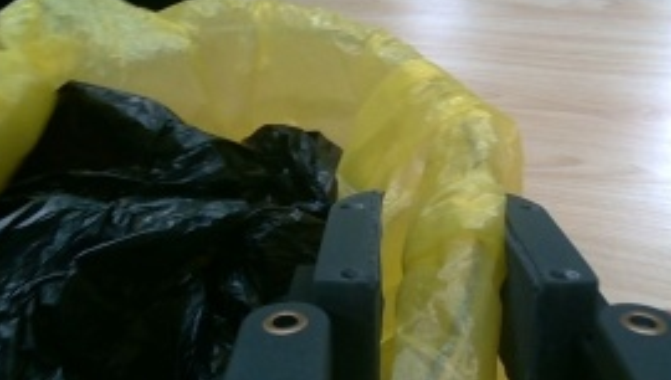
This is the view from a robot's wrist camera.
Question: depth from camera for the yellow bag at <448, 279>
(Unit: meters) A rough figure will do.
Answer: 0.09 meters from the camera.

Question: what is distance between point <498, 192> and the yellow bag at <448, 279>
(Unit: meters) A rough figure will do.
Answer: Best guess: 0.02 meters.

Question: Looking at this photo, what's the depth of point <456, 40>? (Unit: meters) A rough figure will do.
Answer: The camera is 0.46 meters from point <456, 40>.

